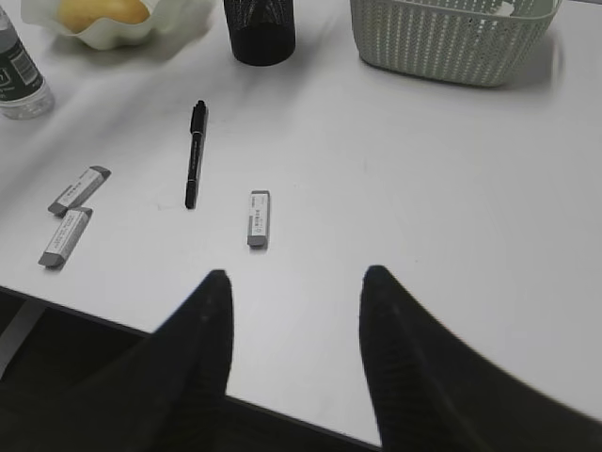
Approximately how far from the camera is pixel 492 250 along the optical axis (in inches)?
14.46

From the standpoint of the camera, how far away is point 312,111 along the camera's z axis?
0.471 metres

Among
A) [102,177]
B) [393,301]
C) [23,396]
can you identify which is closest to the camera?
[393,301]

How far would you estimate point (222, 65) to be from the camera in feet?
1.705

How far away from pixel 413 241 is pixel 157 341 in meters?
0.314

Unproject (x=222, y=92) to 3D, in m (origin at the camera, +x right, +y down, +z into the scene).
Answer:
(-0.086, -0.123, 0.492)

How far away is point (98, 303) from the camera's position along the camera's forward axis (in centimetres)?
35.4

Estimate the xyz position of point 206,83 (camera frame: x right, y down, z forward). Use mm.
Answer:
(-105, -136, 502)

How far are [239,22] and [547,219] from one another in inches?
13.93

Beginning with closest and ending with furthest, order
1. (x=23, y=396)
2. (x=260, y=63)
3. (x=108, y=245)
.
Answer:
(x=108, y=245) < (x=260, y=63) < (x=23, y=396)

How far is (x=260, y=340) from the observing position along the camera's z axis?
33.2cm

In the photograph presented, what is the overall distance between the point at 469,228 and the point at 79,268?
31.8 centimetres

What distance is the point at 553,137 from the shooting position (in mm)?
437

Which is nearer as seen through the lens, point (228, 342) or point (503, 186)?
point (228, 342)

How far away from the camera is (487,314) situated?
0.337 metres

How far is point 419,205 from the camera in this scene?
15.60 inches

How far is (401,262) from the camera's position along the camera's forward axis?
1.195ft

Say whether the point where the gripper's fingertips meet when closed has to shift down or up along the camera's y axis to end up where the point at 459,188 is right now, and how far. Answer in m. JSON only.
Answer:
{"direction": "up", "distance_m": 0.043}

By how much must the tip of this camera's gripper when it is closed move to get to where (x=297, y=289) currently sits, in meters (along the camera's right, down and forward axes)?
(-0.003, 0.037, 0.233)

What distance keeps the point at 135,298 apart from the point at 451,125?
1.069 feet

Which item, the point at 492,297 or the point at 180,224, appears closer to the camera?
the point at 492,297

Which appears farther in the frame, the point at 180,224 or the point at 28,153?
the point at 28,153

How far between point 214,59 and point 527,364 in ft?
1.403

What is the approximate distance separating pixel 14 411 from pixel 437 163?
103.9 centimetres

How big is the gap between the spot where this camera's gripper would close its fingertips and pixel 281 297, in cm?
23.4

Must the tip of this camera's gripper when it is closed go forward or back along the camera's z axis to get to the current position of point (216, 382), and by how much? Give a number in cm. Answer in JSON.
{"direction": "back", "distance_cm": 2.0}

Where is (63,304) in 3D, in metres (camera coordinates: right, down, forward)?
(-0.183, 0.073, 0.356)
